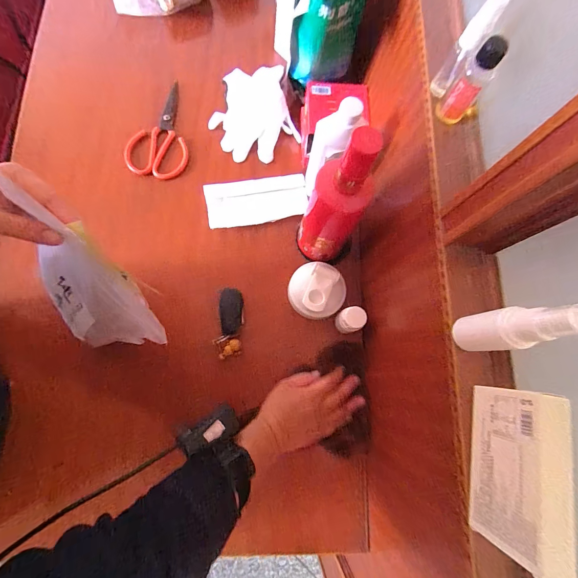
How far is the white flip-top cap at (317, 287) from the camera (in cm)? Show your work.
Edge pixels: (287, 290), (346, 290)
Physical size ≈ 9.3 cm
Size in the image = 346 - 287 = 59 px
Focal length ≈ 310 px
Depth = focal length · physical size / size in the image = 310 · 9.3 / 59 = 48.9 cm
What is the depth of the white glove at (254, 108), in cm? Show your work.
Edge pixels: (263, 66), (263, 163)
Physical size ≈ 17.3 cm
Size in the image = 163 - 66 = 97 px
Depth = focal length · physical size / size in the image = 310 · 17.3 / 97 = 55.3 cm
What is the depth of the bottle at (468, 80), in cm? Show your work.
Edge pixels: (504, 37), (444, 123)
Physical size ≈ 9.9 cm
Size in the image = √((504 - 444)² + (123 - 37)²) = 105 px
Depth = focal length · physical size / size in the image = 310 · 9.9 / 105 = 29.2 cm
